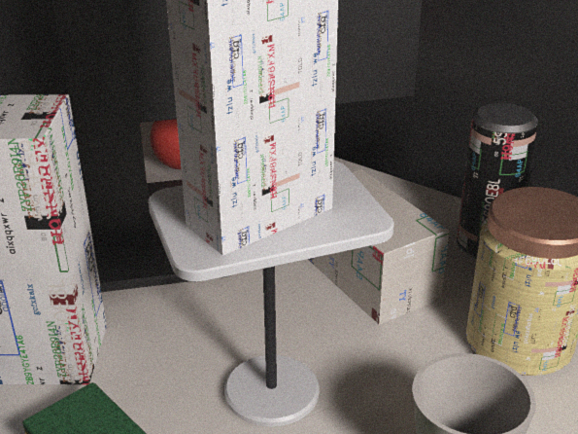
### Depth-wise, the spot at column 443, row 219 or the spot at column 122, row 416: which comes first?
(A) the spot at column 122, row 416 (B) the spot at column 443, row 219
A

### How distant is the cup at column 472, row 410 from the spot at column 108, row 318?
(A) 141 mm (B) 306 mm (C) 665 mm (D) 65 mm
B

### Compute the norm of the vector from the spot at column 68, row 124 to the spot at column 122, row 416.
(A) 672 mm (B) 301 mm (C) 202 mm (D) 450 mm
C

